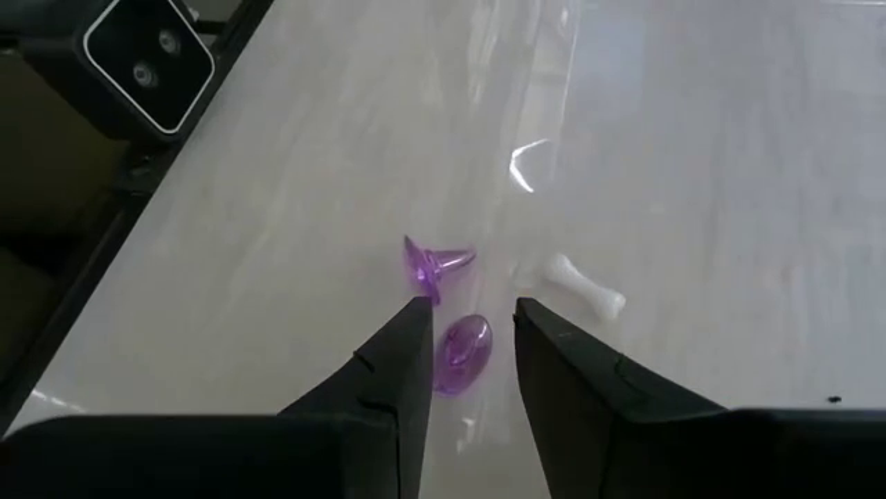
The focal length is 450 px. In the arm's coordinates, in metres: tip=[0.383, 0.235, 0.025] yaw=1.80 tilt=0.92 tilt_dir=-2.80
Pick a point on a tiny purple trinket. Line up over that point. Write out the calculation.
Tiny purple trinket: pixel (465, 344)
Going straight down, the gripper lands at: (489, 354)
Offset right in the image ~ -0.007 m
Offset up in the image ~ 0.003 m
Image right, in the arm's axes = (cos(yaw), sin(yaw)) = (cos(1.80), sin(1.80)) = (-0.227, 0.974)
Image up, in the arm's axes = (-sin(yaw), cos(yaw)) = (-0.974, -0.227)
Move = offset right * image right + offset up * image up = -0.007 * (-0.227, 0.974) + 0.003 * (-0.974, -0.227) = (-0.001, -0.007) m
Goal = tip + move = (0.383, 0.235) + (-0.001, -0.007) = (0.382, 0.228) m
Length of the move = sqrt((-0.001)**2 + (-0.007)**2) = 0.007 m
Lined up before the move (within 0.02 m)? 0.007 < 0.02, so yes
